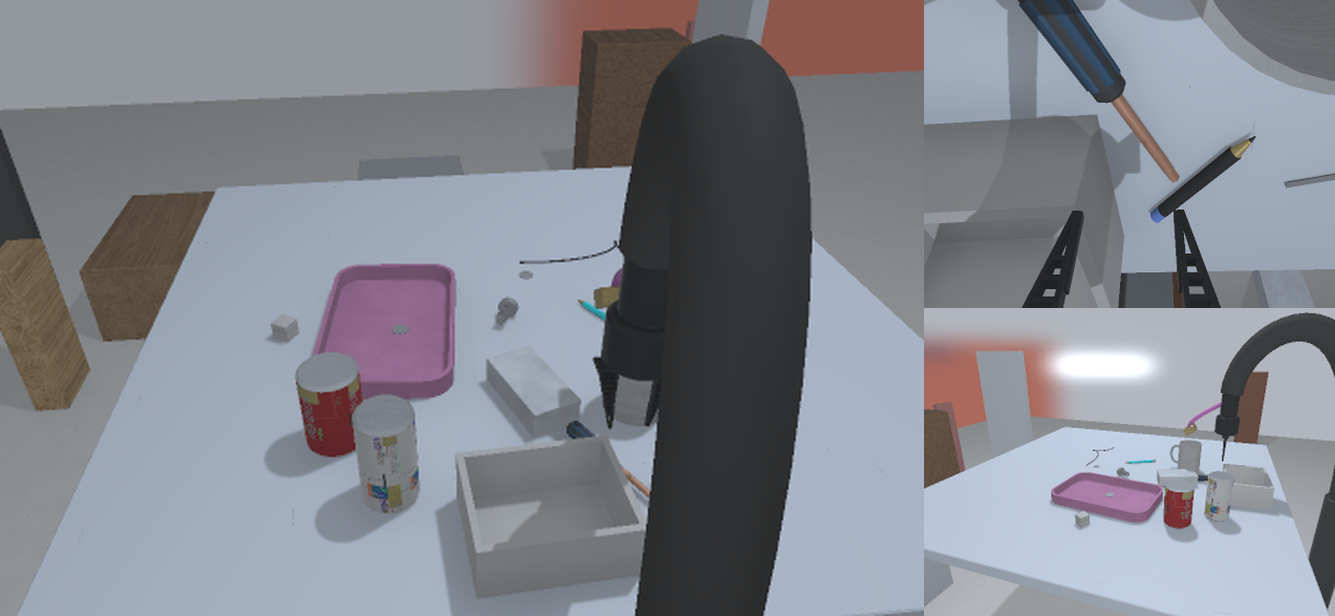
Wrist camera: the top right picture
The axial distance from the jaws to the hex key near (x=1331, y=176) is 73 millimetres.
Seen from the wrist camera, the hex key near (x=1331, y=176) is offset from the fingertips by 141 millimetres right.
